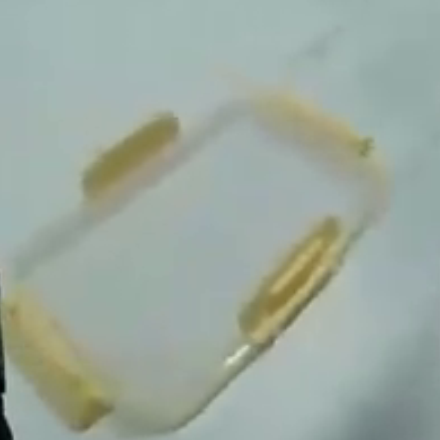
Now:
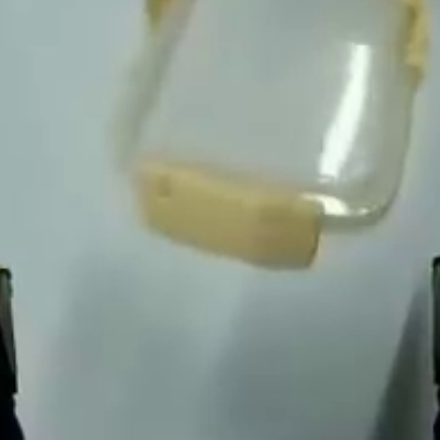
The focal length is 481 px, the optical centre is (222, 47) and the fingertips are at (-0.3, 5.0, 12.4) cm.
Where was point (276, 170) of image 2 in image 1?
[99, 355]
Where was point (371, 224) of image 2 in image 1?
[153, 433]
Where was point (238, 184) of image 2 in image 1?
[62, 344]
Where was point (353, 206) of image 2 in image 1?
[142, 413]
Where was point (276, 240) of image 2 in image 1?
[63, 397]
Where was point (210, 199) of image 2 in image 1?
[38, 342]
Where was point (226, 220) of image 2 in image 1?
[41, 362]
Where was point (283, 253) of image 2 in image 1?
[64, 410]
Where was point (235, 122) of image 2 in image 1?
[97, 304]
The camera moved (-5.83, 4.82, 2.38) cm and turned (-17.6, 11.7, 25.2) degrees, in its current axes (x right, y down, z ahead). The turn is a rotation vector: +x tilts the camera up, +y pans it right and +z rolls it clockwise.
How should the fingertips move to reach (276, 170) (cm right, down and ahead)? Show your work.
In image 1: (99, 355)
Lens distortion: noticeable, but triangulation still works here
Corrected for the turn = (99, 355) rotated by (17.6, -11.7, -25.2) degrees = (119, 227)
Shift in x = 119 - 276 = -157 px
Pixels from centre = 119 - 222 = -103 px
Depth = (focal length * move right - pixels from centre * move ahead) / shift = (481 * (-5.83) - (-103) * 2.38) / (-157) = (-2804.23 - (-245.14)) / (-157) = -2559.09 / (-157) = 16.3 cm
Right of the camera = (x - centre x) * depth / focal length = (276 - 222) * 16.3 / 481 = 1.8 cm
Down from the camera = (y - centre y) * depth / focal length = (170 - 47) * 16.3 / 481 = 4.2 cm
From the fingertips = (right, down, depth) - fingertips = (1.8, 4.2, 16.3) - (-0.3, 5.0, 12.4) = (2.1, -0.8, 3.9) cm
Between the fingers? no
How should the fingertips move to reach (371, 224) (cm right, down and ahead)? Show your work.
In image 1: (153, 433)
Lens distortion: noticeable, but triangulation still works here
Corrected for the turn = (153, 433) rotated by (17.6, -11.7, -25.2) degrees = (191, 253)
Shift in x = 191 - 371 = -180 px
Pixels from centre = 191 - 222 = -31 px
Depth = (focal length * move right - pixels from centre * move ahead) / shift = (481 * (-5.83) - (-31) * 2.38) / (-180) = (-2804.23 - (-73.78)) / (-180) = -2730.45 / (-180) = 15.2 cm
Right of the camera: about 5.1 cm
Down from the camera: about 6.1 cm
From the fingertips = (right, down, depth) - fingertips = (5.1, 6.1, 15.2) - (-0.3, 5.0, 12.4) = (5.4, 1.1, 2.8) cm
Between the fingers? no
